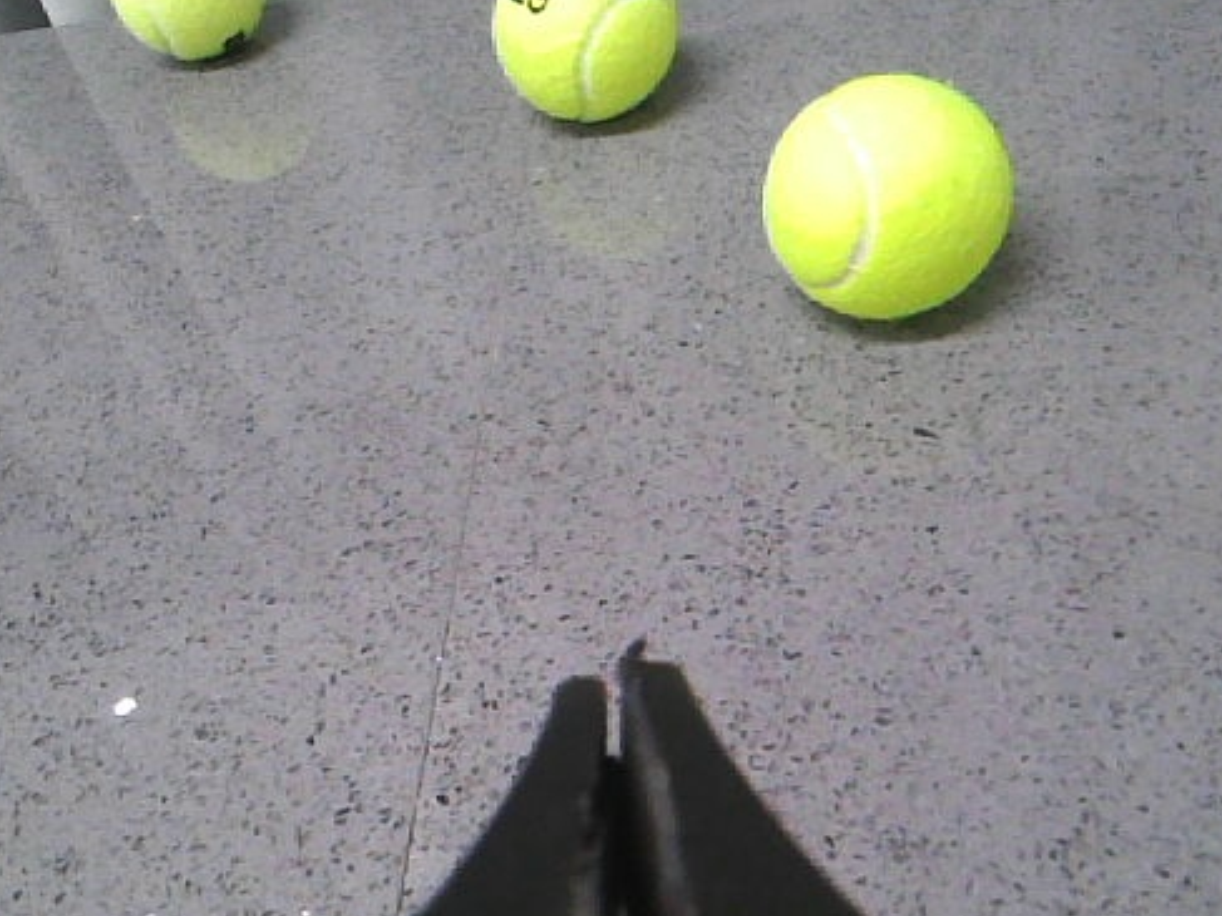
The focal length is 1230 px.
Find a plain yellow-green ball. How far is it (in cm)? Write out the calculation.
Pixel: (889, 184)
Opposite edges: (764, 197), (1012, 197)
Span in pixels = 1012 - 764 = 248 px
Actual span ~ 6.6 cm
Depth = focal length * actual span / span in pixels = 1230 * 6.6 / 248 = 32.7 cm
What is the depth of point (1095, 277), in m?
0.359
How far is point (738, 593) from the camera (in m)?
0.298
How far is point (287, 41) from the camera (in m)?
0.573
